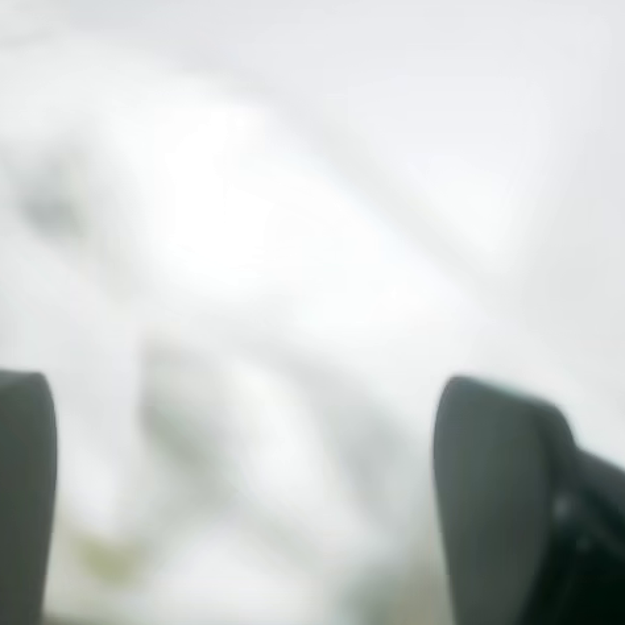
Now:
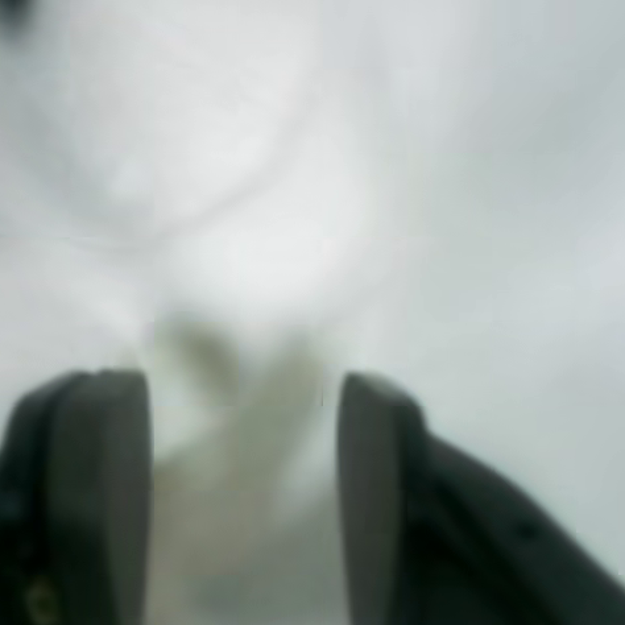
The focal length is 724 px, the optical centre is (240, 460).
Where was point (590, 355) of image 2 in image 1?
out of view
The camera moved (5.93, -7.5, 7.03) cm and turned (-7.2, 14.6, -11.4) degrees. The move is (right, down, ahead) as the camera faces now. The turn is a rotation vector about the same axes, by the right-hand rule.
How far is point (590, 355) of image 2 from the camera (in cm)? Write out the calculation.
In image 1: out of view, so can't triangulate
Estimated depth ≈ 14.1 cm
